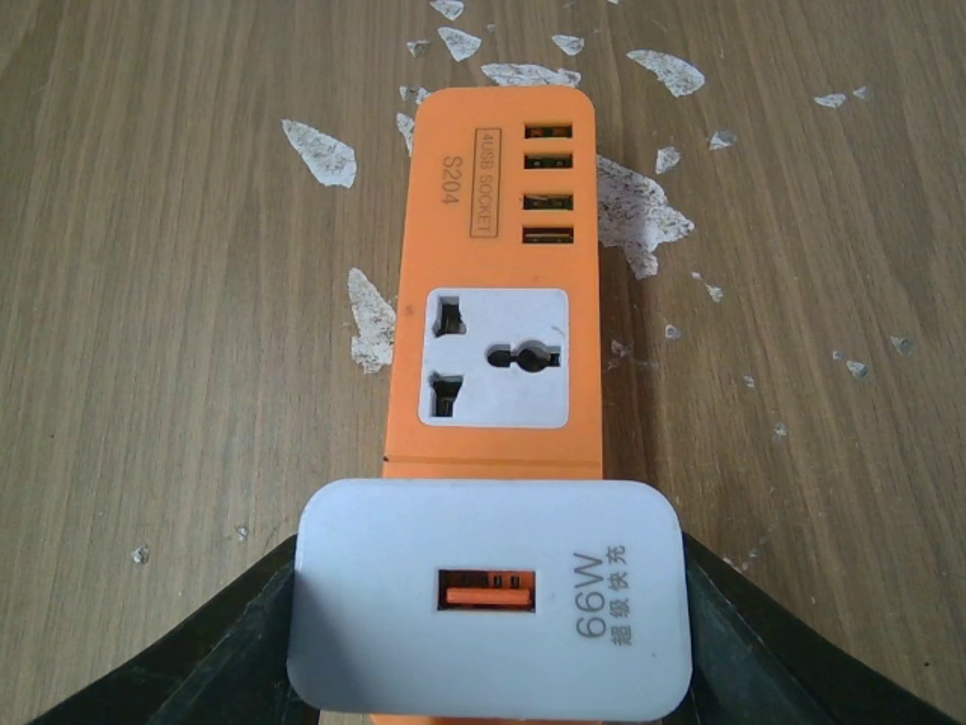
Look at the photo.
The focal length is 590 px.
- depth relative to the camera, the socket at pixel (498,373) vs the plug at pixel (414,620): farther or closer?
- Farther.
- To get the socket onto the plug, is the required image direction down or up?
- Down.
